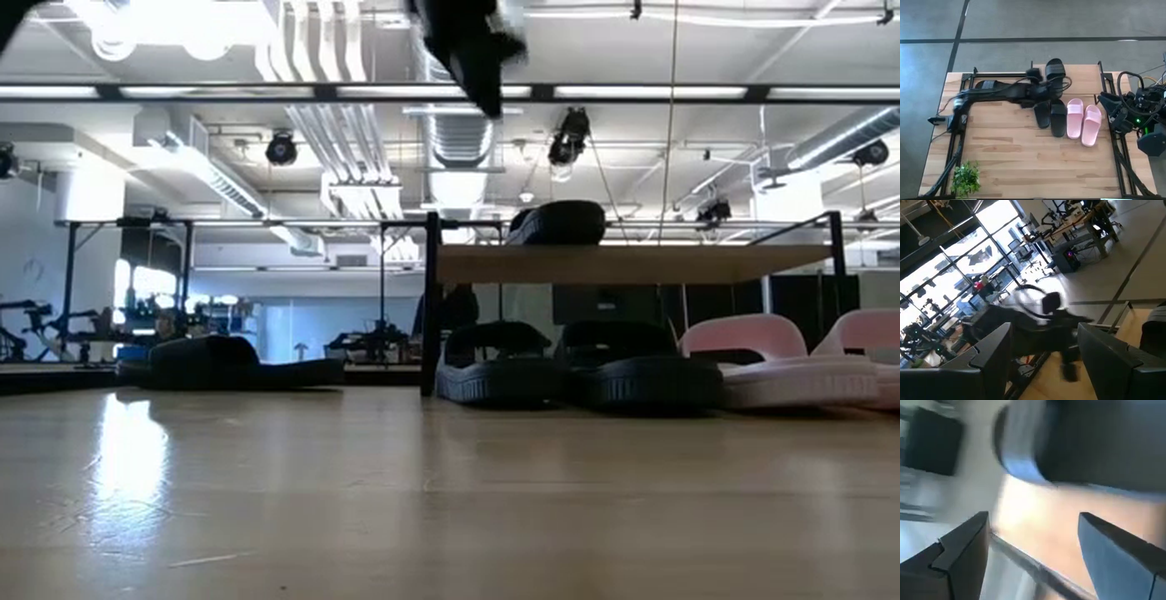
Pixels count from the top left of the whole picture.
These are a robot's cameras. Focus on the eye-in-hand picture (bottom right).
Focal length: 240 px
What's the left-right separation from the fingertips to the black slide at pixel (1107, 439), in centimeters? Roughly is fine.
right 7 cm

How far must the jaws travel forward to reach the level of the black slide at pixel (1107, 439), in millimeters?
111 mm

